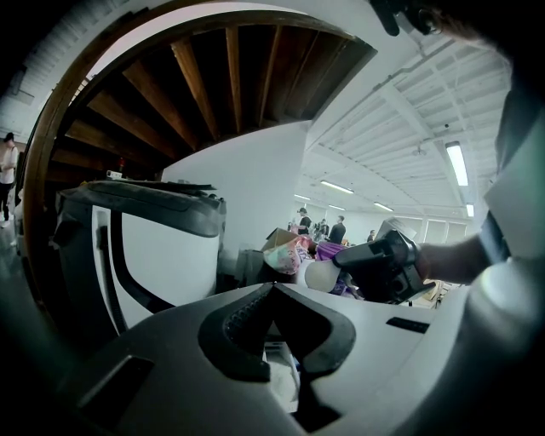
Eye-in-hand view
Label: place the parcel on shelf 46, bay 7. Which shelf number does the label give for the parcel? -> The label says the parcel goes on shelf 46.
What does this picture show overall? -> A wide-angle view from a gripper with black jaws in a bright indoor space, with a brown-beamed curved structure overhead, a black and white object at left, a pile of colourful items, an arm at right and people in the background.
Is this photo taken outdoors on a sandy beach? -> No, it's indoors.
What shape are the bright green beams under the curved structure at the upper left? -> The beams under that curved structure are brown, not bright green, and they look long and straight.
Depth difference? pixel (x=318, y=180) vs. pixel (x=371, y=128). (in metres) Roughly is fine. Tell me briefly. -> By about 2.6 meters.
